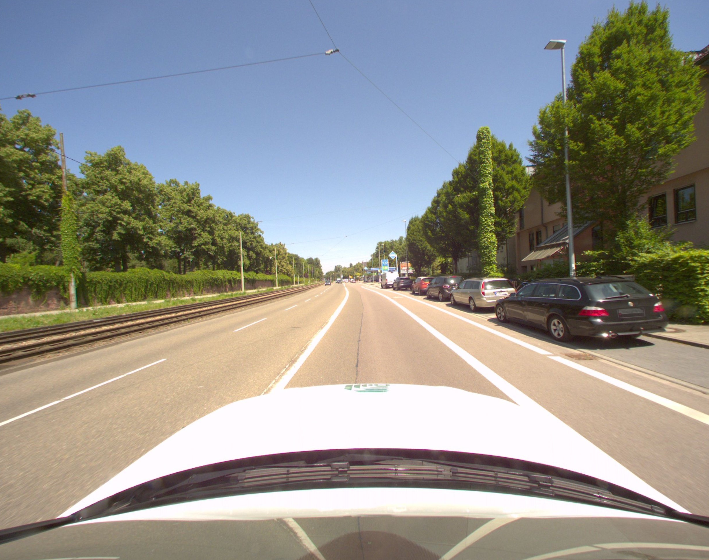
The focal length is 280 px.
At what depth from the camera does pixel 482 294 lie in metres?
11.4

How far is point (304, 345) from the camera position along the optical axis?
21.3 ft

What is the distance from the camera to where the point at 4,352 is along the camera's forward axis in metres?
7.89

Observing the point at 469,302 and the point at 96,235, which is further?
the point at 96,235

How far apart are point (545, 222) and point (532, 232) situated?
8.35 ft

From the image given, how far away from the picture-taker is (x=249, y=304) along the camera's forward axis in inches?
820

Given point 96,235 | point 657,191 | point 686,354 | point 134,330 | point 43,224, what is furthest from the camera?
point 96,235

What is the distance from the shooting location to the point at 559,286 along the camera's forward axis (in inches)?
270

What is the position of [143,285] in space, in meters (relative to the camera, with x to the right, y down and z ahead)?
(-19.84, 0.48, 27.13)

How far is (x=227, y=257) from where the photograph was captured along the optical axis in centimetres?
5299

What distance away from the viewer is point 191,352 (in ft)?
20.9

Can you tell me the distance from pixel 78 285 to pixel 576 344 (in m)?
29.5

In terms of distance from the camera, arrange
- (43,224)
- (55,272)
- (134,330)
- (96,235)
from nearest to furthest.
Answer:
(134,330)
(55,272)
(43,224)
(96,235)

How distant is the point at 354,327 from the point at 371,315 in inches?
109

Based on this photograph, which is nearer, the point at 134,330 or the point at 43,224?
the point at 134,330

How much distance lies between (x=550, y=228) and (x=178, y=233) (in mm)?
45184

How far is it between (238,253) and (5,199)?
34.4 m

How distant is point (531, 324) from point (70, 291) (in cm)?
2814

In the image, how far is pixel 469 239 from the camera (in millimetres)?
20771

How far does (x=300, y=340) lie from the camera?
22.9ft

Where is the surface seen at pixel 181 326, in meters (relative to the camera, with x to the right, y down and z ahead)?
(-6.65, 1.77, 11.10)

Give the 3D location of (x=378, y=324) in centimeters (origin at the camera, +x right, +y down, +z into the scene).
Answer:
(80, 145, 934)

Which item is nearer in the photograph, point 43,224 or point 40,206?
point 43,224
